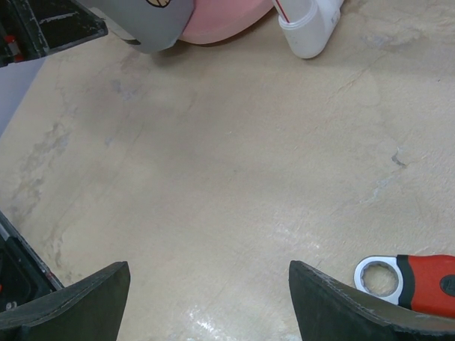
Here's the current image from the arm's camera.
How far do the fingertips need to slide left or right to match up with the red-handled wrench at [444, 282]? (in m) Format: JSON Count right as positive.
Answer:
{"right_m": 0.138}
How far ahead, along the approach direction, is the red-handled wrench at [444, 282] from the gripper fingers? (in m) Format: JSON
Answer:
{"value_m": 0.014}
